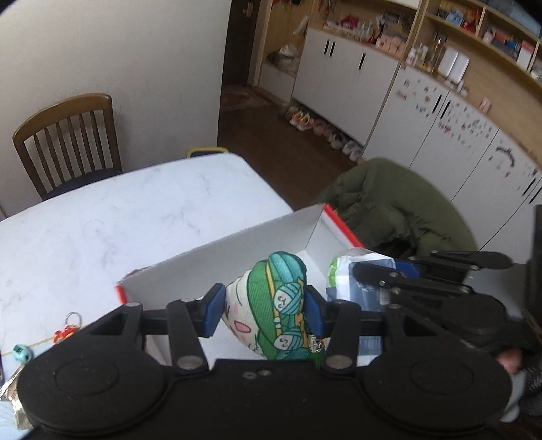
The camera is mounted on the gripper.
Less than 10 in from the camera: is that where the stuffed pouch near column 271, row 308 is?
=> yes
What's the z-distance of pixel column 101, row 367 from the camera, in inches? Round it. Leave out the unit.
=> 2
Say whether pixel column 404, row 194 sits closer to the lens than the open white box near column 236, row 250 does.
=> no
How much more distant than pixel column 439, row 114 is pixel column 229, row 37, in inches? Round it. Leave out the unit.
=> 36
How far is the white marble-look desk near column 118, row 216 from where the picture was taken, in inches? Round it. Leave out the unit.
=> 16
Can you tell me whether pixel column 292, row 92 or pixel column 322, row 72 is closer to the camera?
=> pixel column 322, row 72
